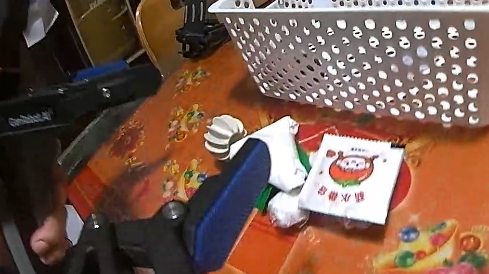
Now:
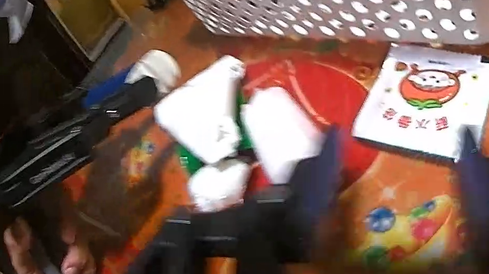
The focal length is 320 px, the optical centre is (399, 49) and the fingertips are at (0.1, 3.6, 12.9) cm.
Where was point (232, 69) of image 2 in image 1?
[290, 127]
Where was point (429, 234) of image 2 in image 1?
[442, 243]
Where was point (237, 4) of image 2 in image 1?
[300, 77]
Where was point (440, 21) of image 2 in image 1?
[454, 110]
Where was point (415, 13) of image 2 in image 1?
[439, 103]
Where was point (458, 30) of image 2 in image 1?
[465, 117]
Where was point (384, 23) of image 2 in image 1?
[416, 108]
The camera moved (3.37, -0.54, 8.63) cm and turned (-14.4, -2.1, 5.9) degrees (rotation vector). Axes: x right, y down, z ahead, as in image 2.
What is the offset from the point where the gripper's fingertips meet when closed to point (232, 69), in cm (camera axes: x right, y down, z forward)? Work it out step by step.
Same point in image 1: (290, 127)
Lens distortion: too large to triangulate
Depth ~ 20.8 cm
Right of the camera ~ -12.0 cm
Down from the camera ~ 1.4 cm
From the fingertips = (right, down, depth) - fingertips = (-12.0, 1.4, 20.8) - (0.1, 3.6, 12.9) = (-12.1, -2.2, 7.9) cm
Is that point where the fingertips would close? no
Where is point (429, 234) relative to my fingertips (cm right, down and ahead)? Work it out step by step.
Same point in image 1: (442, 243)
Lens distortion: too large to triangulate
Depth ~ 12.4 cm
Right of the camera ~ 1.3 cm
Down from the camera ~ 8.2 cm
From the fingertips = (right, down, depth) - fingertips = (1.3, 8.2, 12.4) - (0.1, 3.6, 12.9) = (1.2, 4.6, -0.5) cm
Is that point where the fingertips would close? no
